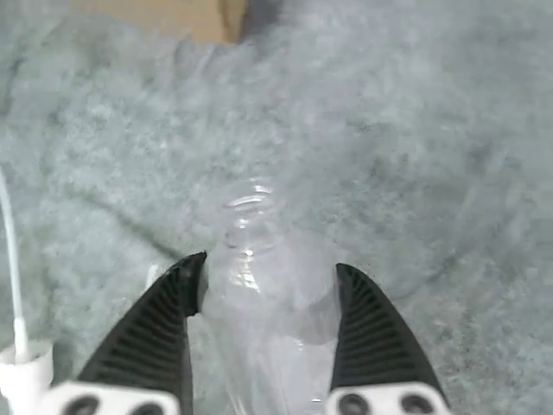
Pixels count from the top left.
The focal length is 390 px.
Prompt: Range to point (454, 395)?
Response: Approximately 221 millimetres

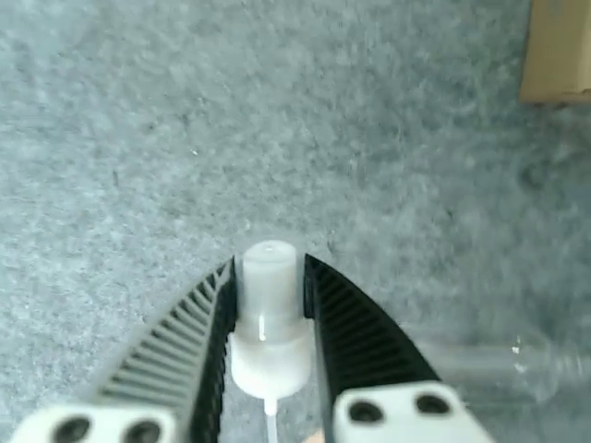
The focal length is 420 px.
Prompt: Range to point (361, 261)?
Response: Approximately 240 millimetres

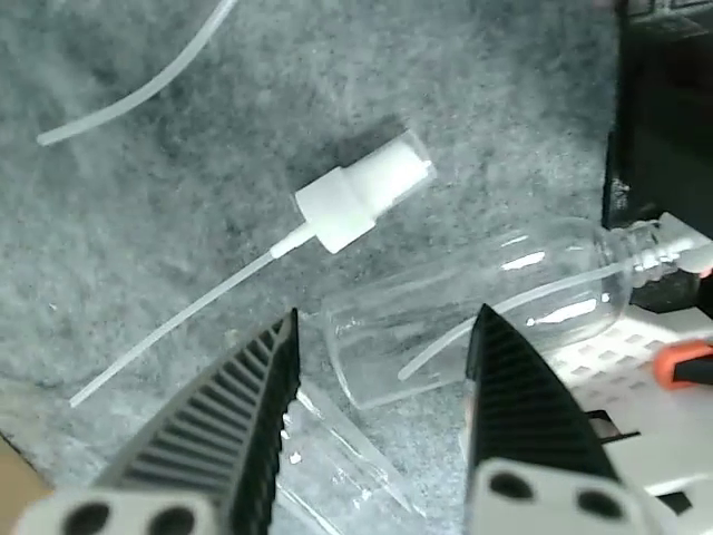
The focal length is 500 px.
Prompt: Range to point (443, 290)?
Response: Approximately 198 millimetres

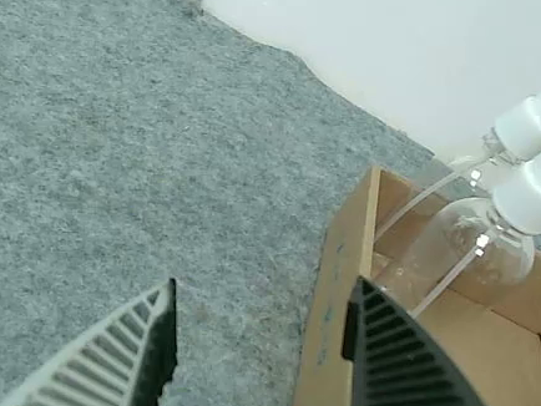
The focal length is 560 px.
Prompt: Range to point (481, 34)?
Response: Approximately 474 millimetres

